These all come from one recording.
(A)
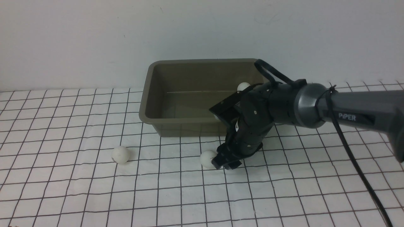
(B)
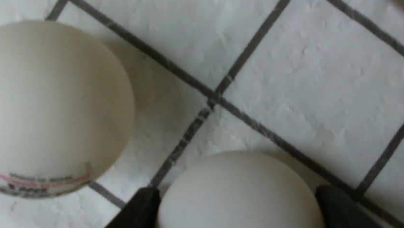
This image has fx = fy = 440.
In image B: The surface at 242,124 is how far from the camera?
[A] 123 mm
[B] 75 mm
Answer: [A]
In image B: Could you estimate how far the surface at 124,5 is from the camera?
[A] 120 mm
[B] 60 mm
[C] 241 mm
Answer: [A]
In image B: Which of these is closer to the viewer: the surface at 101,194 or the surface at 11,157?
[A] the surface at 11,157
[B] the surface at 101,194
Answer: [A]
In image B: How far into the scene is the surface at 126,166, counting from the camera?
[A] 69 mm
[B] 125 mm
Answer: [B]
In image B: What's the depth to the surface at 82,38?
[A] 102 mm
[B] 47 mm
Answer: [A]
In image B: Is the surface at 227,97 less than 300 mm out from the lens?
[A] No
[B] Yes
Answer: [B]
